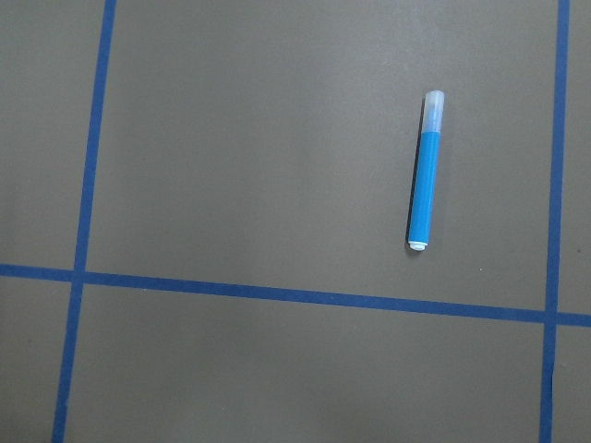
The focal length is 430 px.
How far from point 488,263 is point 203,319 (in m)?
0.242

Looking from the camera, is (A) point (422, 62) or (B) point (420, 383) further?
(A) point (422, 62)

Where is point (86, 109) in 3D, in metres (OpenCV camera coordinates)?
(-0.183, -0.097, 0.372)

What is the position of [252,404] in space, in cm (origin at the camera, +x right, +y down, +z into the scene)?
(-3.5, 15.1, 34.7)

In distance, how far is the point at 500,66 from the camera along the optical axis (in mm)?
368

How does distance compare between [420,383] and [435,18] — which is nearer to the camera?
[420,383]

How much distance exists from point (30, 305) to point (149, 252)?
0.109 m

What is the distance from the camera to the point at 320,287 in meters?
0.355

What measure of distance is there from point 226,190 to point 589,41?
0.341 metres

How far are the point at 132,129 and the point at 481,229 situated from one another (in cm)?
30.9

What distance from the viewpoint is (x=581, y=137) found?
361mm

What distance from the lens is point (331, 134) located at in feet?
1.199

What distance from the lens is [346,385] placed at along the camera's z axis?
347 mm

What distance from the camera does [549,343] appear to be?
347mm

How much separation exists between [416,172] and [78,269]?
11.71 inches

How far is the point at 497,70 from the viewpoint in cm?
36.8

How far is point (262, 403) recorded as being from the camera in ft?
1.140

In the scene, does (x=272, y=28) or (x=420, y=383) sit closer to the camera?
(x=420, y=383)

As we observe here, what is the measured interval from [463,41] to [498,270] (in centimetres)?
20.0

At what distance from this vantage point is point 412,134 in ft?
1.195

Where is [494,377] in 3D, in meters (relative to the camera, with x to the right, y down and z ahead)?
(0.161, 0.129, 0.346)
